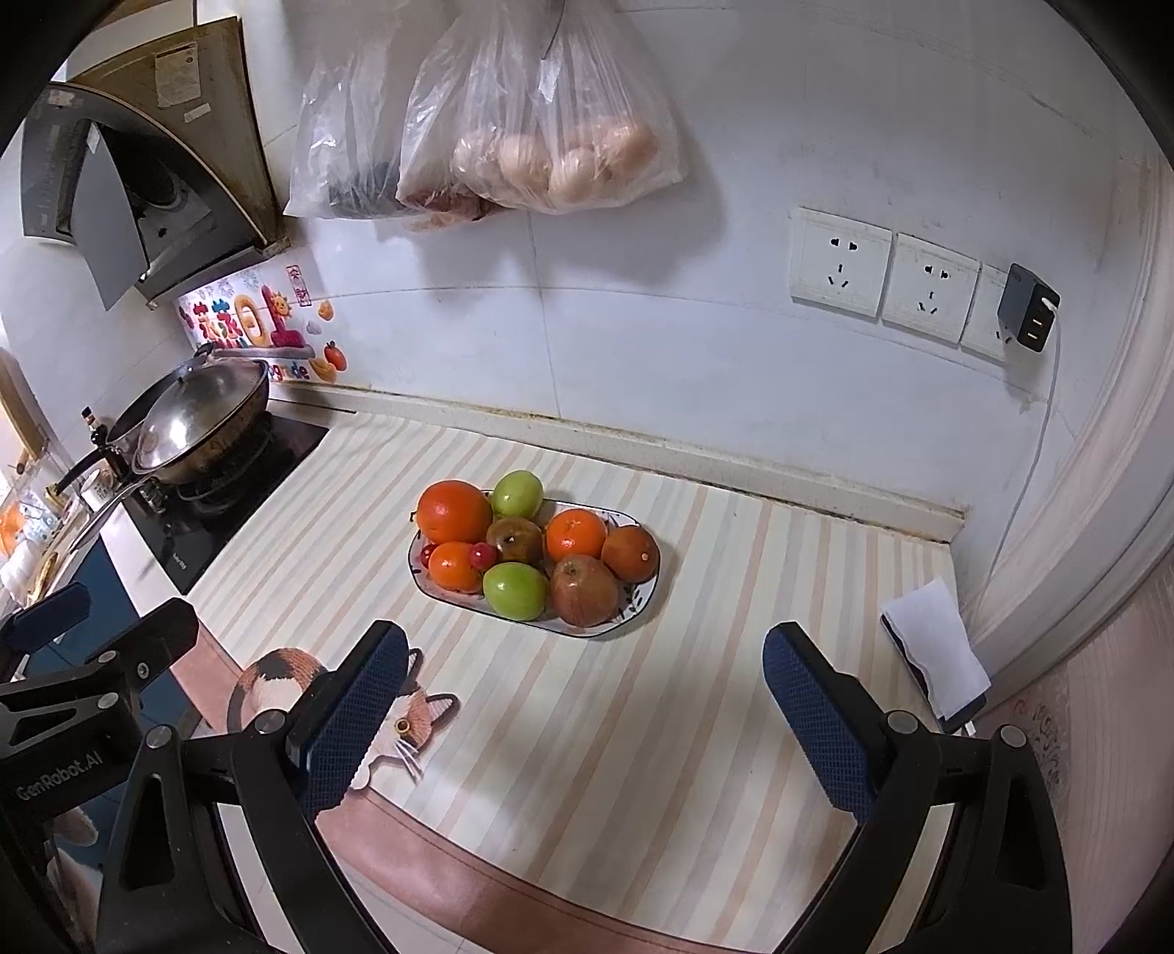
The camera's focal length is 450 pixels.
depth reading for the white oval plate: 42.3 cm
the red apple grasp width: 7.0 cm
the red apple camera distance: 39.1 cm
